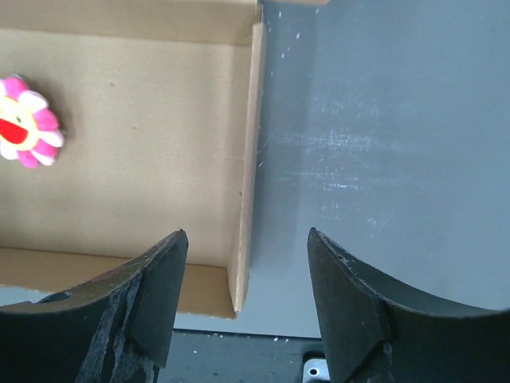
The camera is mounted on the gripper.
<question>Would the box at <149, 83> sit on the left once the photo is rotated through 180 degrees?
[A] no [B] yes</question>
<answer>A</answer>
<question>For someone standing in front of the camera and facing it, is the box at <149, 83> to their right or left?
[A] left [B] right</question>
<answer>B</answer>
